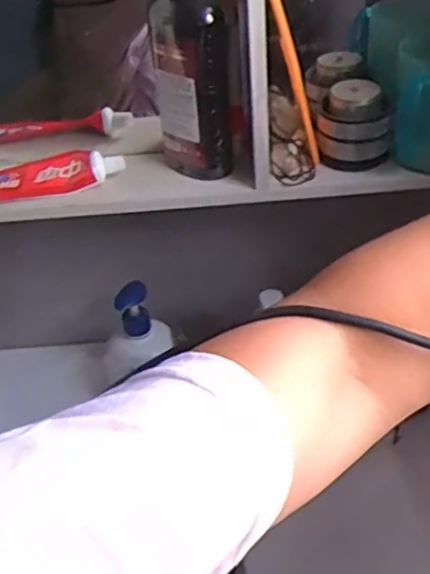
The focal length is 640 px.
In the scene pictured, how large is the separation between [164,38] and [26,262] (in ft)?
0.951

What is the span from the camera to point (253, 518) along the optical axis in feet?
0.809

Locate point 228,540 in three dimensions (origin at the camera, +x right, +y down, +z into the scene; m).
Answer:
(0.005, 0.094, 0.243)

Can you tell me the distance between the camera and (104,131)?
68.8 cm

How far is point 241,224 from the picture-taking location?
2.265ft

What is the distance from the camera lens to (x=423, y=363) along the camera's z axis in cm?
29.6

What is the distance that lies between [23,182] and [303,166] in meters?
0.269

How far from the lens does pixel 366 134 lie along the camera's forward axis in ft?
1.883

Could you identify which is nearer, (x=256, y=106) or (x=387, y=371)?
(x=387, y=371)

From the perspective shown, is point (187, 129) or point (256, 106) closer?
point (256, 106)

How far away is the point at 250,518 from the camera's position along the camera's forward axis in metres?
0.246

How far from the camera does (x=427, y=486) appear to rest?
73.9 centimetres

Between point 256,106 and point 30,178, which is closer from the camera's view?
point 256,106

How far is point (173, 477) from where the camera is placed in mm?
234

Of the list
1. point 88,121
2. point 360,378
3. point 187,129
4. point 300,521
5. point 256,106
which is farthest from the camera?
point 300,521

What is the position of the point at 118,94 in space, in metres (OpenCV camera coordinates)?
(-0.173, -0.346, 1.138)

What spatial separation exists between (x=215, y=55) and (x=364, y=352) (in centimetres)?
34.2

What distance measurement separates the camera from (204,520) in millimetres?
238

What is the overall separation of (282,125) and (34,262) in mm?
314

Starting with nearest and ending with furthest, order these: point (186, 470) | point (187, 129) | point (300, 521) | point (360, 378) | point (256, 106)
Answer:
1. point (186, 470)
2. point (360, 378)
3. point (256, 106)
4. point (187, 129)
5. point (300, 521)

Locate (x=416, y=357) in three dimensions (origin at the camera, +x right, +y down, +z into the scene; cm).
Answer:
(9.3, 3.2, 29.4)

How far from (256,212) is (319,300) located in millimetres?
402
